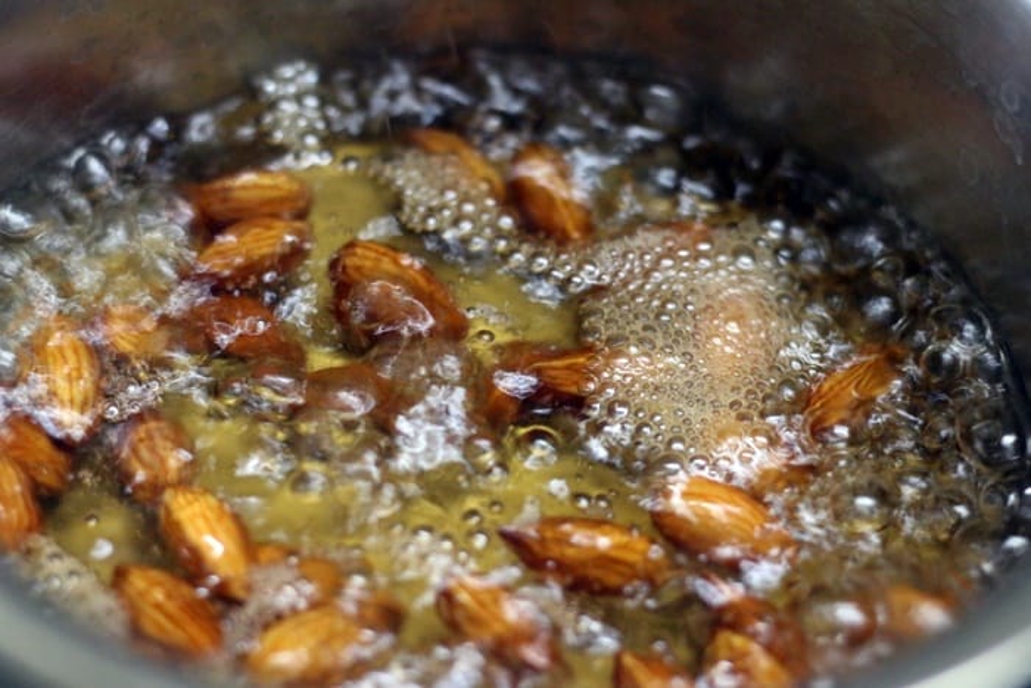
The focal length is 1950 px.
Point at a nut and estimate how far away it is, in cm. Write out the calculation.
Location: (589, 553)
Edges: (501, 535), (669, 567)
Apparent size = sqrt((669 - 501)^2 + (567 - 535)^2) = 171 px
Real size: about 2.3 cm
Distance from the camera = focal length * real size / apparent size = 1950 * 2.3 / 171 = 26.2 cm
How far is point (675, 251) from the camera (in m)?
0.306
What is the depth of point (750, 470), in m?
0.276
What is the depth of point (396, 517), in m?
0.270
